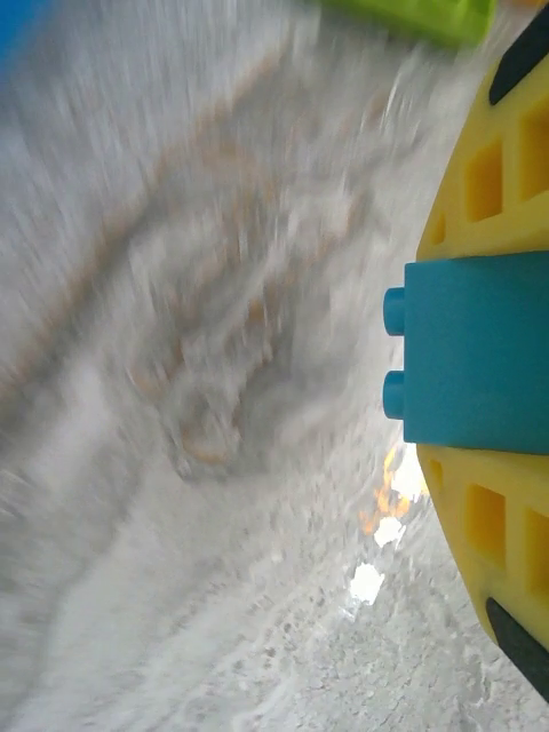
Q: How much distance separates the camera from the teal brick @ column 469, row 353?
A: The camera is 2.8 inches from the teal brick @ column 469, row 353.
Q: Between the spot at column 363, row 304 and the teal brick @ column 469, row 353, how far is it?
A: I get 2.9 inches.
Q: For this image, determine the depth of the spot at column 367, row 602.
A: About 5.4 inches from the camera.
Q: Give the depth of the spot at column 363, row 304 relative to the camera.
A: I'd estimate 5.7 inches.
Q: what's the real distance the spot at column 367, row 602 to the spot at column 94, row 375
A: My estimate is 4.2 inches.
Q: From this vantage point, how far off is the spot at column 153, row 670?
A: Its depth is about 4.9 inches.
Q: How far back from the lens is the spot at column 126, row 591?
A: Close to 4.9 inches.
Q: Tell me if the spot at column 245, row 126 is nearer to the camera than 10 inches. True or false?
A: true
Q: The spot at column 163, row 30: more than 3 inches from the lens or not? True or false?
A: true
